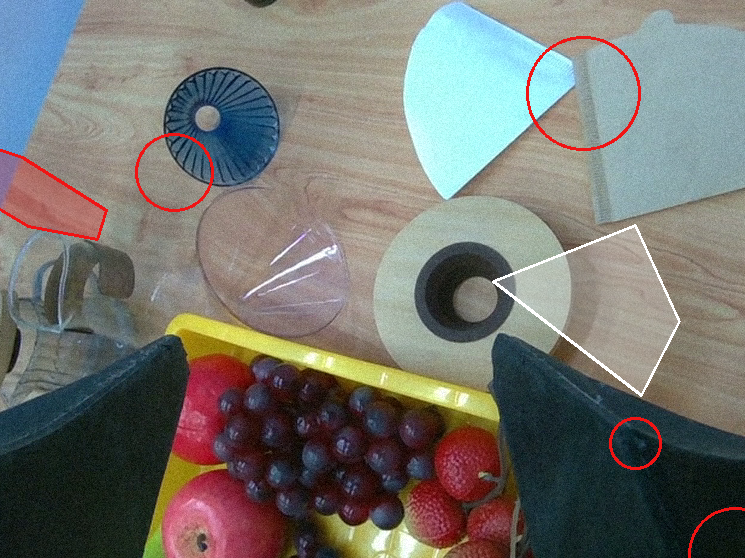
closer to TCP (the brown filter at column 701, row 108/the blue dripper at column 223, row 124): the brown filter
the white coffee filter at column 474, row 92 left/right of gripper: right
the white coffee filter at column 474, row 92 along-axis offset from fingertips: 23.5 cm
